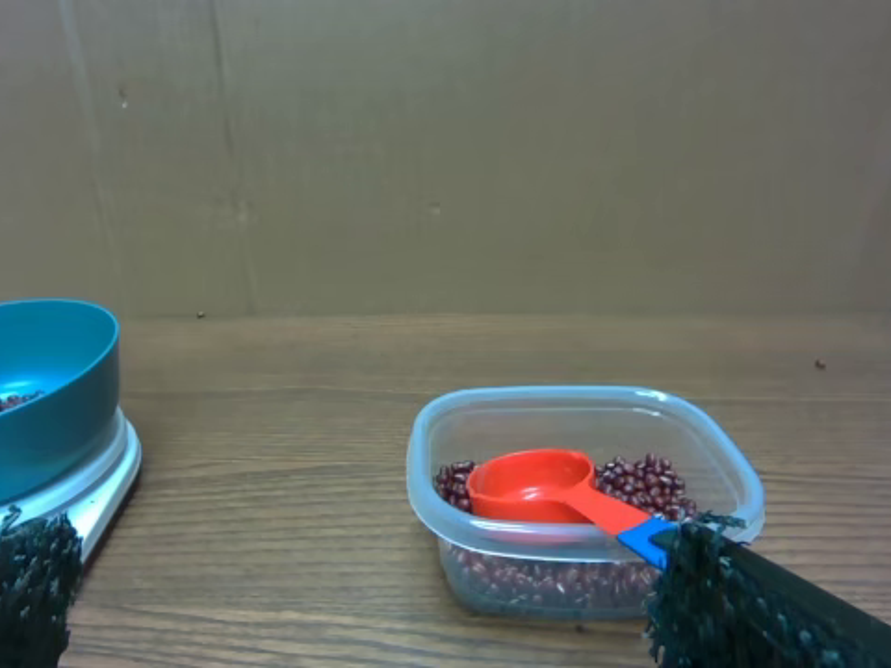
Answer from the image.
The forward offset of the scoop @ 511,483 from the gripper's fingertips along the tool axis is 19.5 cm.
From the fingertips, the distance to the bowl @ 19,346 comes to 41.8 cm.
For the fingers to line up with the scoop @ 511,483, the hand should shift 7.3 cm right.
